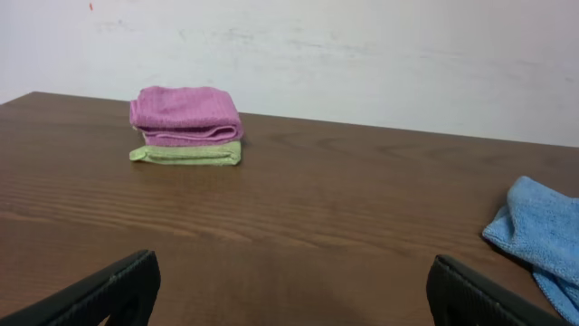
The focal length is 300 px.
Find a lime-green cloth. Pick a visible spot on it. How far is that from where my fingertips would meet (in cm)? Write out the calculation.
Where the fingertips would meet: at (288, 267), depth ~ 9.5 cm
Lime-green cloth: at (220, 154), depth ~ 43.9 cm
Forward = object depth - fingertip depth = 43.9 - 9.5 = 34.4 cm
Right of the fingertips ~ -10.6 cm
Down from the fingertips ~ -4.8 cm
Distance = sqrt(forward**2 + right**2 + down**2) = sqrt(34.4**2 + (-10.6)**2 + (-4.8)**2) = 36.3 cm
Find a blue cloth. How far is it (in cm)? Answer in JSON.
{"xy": [534, 227], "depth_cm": 34.2}
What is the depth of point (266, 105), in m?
0.625
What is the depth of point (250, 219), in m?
0.353
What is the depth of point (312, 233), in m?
0.344
